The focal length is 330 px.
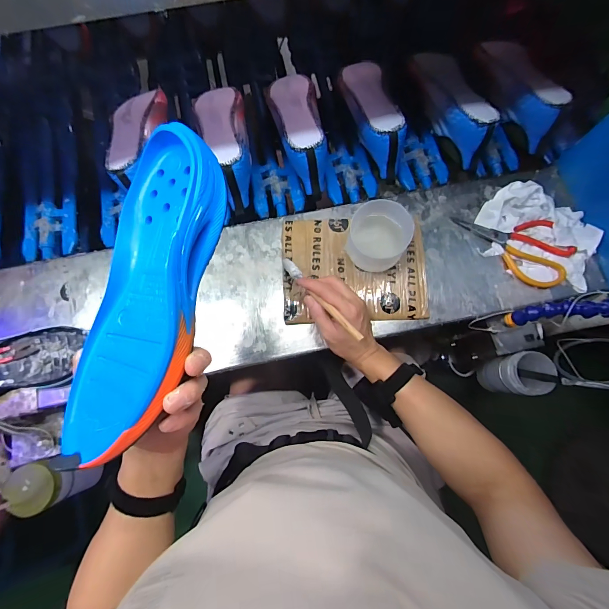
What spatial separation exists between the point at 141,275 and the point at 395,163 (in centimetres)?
48.3

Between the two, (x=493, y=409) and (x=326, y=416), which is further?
(x=493, y=409)

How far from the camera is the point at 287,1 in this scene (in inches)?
28.64

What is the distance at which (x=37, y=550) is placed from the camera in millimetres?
775

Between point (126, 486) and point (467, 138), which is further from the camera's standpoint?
point (467, 138)

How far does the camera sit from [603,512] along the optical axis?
3.855 feet

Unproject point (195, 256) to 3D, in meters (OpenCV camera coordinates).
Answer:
(-0.089, -0.039, 0.271)

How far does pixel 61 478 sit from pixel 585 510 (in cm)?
168.0

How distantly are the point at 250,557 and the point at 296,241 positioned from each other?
425mm

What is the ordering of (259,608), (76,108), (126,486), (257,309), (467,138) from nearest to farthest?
(259,608), (126,486), (257,309), (467,138), (76,108)

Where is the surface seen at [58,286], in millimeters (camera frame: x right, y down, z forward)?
(-406, -29, 547)

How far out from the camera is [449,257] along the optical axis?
0.563 meters

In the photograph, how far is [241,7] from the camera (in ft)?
2.332

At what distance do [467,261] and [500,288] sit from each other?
0.220 feet

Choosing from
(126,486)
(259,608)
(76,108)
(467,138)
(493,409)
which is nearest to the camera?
(259,608)

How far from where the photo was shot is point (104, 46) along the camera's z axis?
68.8 cm

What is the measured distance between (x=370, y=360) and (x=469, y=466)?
0.168 m

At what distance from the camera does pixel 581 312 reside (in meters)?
0.458

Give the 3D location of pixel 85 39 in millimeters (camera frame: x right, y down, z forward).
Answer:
(-444, -536, 671)

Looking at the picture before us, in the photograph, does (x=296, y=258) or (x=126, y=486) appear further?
(x=296, y=258)

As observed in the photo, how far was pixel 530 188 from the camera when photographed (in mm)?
541

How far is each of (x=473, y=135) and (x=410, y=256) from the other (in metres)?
0.252

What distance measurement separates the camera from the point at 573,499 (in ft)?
4.116
